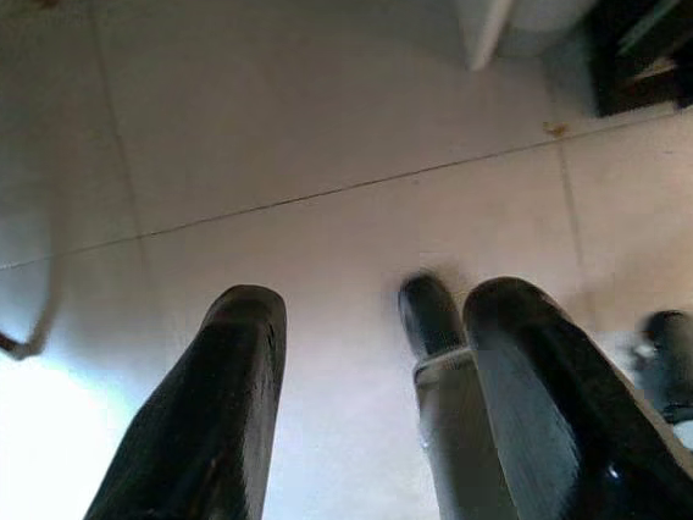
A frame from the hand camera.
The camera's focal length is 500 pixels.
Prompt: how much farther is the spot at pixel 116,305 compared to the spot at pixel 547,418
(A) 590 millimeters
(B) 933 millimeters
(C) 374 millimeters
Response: A

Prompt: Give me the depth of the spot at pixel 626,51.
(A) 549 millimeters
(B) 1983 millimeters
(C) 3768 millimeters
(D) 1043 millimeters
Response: A

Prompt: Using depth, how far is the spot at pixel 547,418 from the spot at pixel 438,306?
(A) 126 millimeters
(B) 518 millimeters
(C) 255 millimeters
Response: B

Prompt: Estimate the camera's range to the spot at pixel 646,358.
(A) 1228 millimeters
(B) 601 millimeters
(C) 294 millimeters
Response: B

